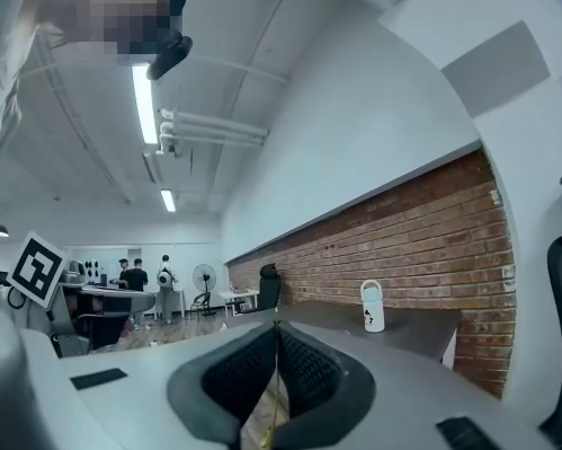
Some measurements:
how far away is the bottle at (373, 306) from the point at (185, 310)
Reply in plain English.
The direct distance between the point at (185, 310) and the bottle at (373, 306) works out to 16.7 ft.
Tell me how far into the scene the bottle at (373, 306) sits, measured from the camera. Reply in plain English.
From the lens, the bottle at (373, 306) is about 2.0 ft away.
Say the depth of the point at (176, 331). Reply in plain English.
From the lens, the point at (176, 331) is about 8.9 ft away.
Camera-to-point at (264, 213) range? Reply in plain English.
The camera sees the point at (264, 213) at a depth of 7.1 ft.
Please give distance of the point at (188, 209) from the point at (264, 213). Reply in plain English.
Taking depth into account, the point at (188, 209) and the point at (264, 213) are 12.5 ft apart.
how much behind the point at (276, 125) is the point at (188, 209)
Reply in plain English.
Seen from the camera, the point at (188, 209) lies further off than the point at (276, 125) by about 9.7 ft.
distance from camera to the point at (185, 310)? Reply in plain English.
The point at (185, 310) sits 13.4 ft from the camera.
What's the z-distance of the point at (319, 268) from the camera? Reply in plain English.
From the viewpoint of this photo, the point at (319, 268) is 4.6 ft away.
